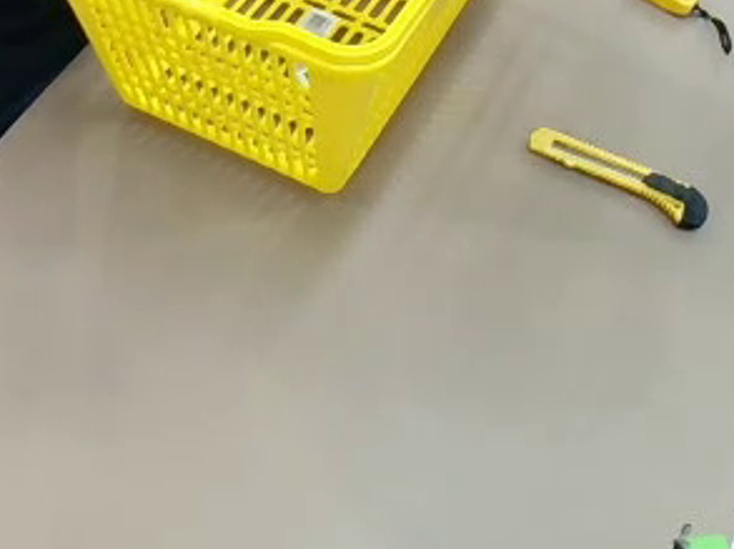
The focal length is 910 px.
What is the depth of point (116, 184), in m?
0.635
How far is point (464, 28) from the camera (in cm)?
72.8
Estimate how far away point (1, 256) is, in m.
0.603
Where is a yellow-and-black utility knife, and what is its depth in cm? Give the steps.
Pixel: (670, 194)
Edge pixels: (537, 129), (706, 217)
Size in pixels = √((706 - 537)² + (217 - 129)²) = 191 px
Real size ≈ 14.4 cm
Depth = focal length × real size / size in pixels = 910 × 14.4 / 191 = 68.6 cm
